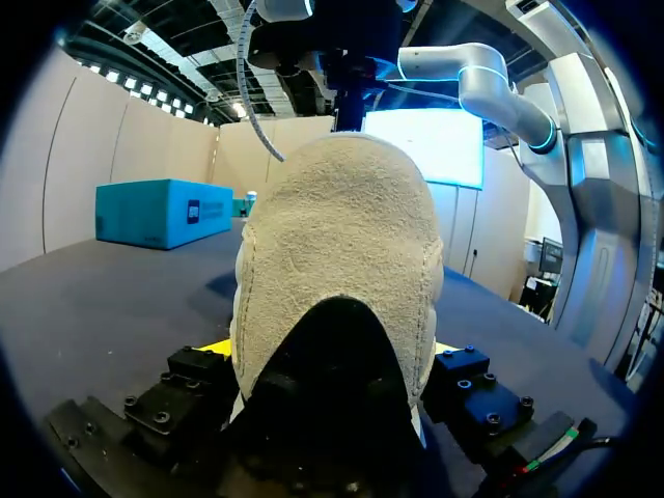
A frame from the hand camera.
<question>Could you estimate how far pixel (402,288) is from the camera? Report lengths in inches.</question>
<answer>Roughly 2.9 inches.</answer>
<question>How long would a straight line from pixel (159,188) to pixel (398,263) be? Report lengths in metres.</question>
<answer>Somewhere around 0.448 metres.</answer>
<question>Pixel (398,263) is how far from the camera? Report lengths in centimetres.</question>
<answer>It's about 7.6 centimetres away.</answer>
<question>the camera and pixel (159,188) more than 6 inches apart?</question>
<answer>yes</answer>
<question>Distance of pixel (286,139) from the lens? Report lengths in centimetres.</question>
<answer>It's roughly 220.5 centimetres from the lens.</answer>
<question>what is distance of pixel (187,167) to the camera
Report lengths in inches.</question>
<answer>Looks like 82.2 inches.</answer>
